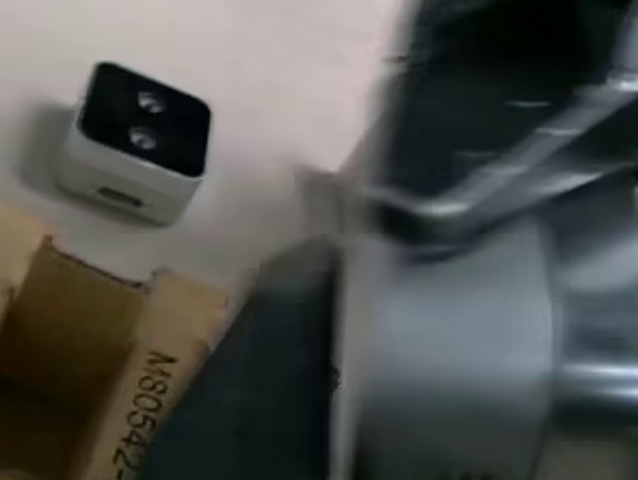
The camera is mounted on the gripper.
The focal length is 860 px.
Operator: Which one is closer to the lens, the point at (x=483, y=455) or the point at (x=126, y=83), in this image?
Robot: the point at (x=483, y=455)
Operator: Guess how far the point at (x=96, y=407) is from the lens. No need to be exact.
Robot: around 20 centimeters
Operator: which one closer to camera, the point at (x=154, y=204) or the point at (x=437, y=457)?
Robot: the point at (x=437, y=457)
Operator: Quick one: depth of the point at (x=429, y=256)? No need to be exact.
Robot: around 7 centimeters
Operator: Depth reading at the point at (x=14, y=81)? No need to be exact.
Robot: around 28 centimeters
